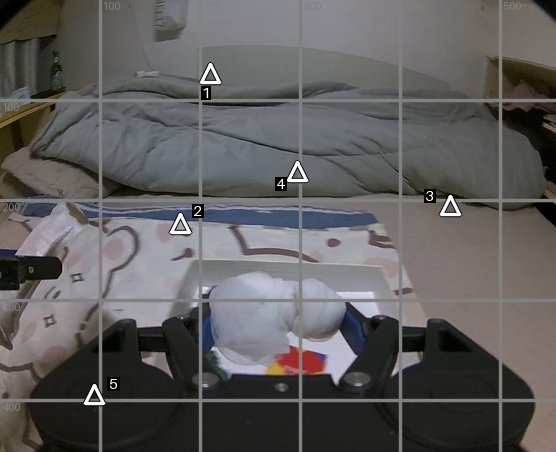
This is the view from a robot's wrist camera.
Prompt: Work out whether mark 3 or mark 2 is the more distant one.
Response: mark 3

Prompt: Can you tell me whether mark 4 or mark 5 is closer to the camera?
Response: mark 5

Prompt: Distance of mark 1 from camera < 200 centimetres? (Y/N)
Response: Y.

